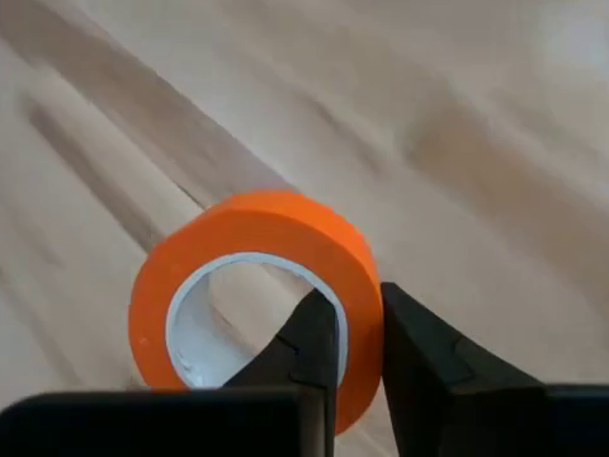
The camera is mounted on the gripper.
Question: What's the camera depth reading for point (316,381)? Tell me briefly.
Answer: The photo places point (316,381) at a depth of 6.0 centimetres.

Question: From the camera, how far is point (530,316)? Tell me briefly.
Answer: The depth at point (530,316) is 16.7 centimetres.

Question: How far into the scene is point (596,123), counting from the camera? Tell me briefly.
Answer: Point (596,123) has a depth from the camera of 16.4 centimetres.

